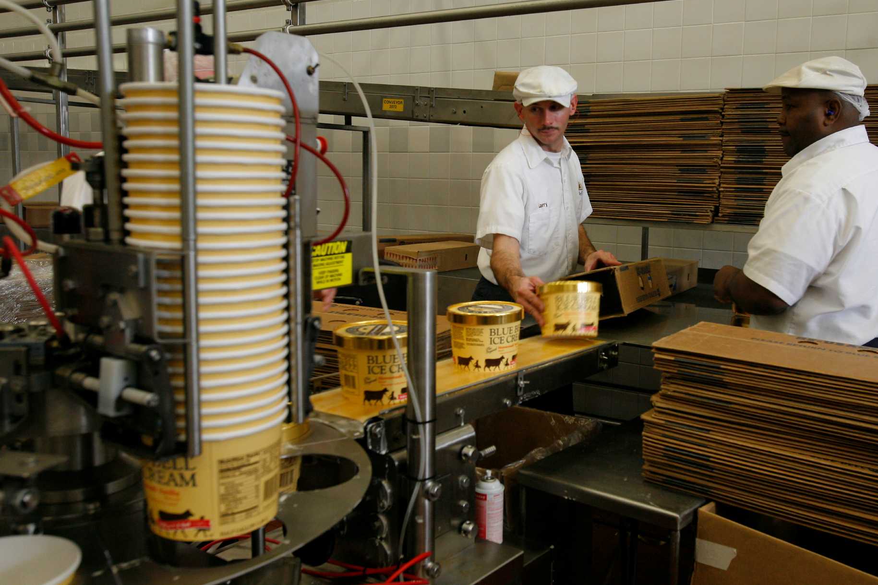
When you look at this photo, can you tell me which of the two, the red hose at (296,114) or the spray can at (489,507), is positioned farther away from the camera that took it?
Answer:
spray can
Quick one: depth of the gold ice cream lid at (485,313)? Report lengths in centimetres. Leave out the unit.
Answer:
229.6
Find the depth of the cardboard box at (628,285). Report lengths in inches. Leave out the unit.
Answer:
124.9
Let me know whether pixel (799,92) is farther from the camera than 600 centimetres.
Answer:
No.
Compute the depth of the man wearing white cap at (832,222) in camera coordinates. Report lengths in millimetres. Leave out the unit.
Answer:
2776
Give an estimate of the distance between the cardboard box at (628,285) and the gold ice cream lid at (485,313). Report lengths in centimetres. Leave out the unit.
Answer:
97.9
